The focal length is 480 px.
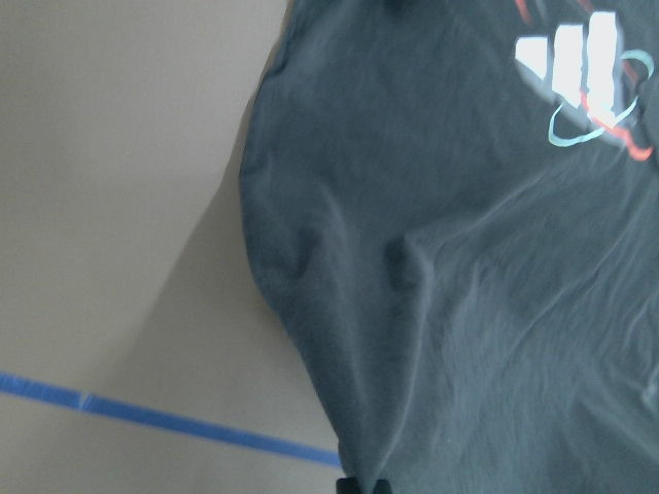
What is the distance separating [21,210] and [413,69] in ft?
0.905

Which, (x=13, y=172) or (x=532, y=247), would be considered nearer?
(x=13, y=172)

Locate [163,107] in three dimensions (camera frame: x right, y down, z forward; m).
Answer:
(-0.100, -0.085, 0.286)

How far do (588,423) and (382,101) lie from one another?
0.359 m

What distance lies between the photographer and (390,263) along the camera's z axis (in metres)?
0.345

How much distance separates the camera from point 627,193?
47.7 cm

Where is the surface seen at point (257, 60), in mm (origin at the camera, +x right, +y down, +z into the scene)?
(-47, -123, 310)

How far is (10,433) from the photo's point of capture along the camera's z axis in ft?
0.861

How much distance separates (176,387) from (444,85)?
0.955 ft

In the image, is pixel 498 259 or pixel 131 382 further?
pixel 498 259

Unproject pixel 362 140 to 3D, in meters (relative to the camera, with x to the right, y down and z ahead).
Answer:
(0.024, -0.078, 0.343)

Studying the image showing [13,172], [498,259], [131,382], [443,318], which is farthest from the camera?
[498,259]

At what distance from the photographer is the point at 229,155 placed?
30.6 cm

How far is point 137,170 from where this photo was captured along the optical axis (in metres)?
0.283

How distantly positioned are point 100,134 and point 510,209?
315 millimetres

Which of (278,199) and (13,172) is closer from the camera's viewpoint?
(13,172)

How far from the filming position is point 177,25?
287 millimetres

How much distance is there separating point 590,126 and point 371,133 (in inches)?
9.54

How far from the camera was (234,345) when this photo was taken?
31.5 centimetres

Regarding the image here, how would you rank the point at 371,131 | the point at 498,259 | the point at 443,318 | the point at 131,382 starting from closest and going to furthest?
the point at 131,382
the point at 371,131
the point at 443,318
the point at 498,259

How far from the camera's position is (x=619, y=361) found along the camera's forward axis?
1.575 ft

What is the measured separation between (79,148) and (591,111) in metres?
0.434

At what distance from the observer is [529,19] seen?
41.2 cm
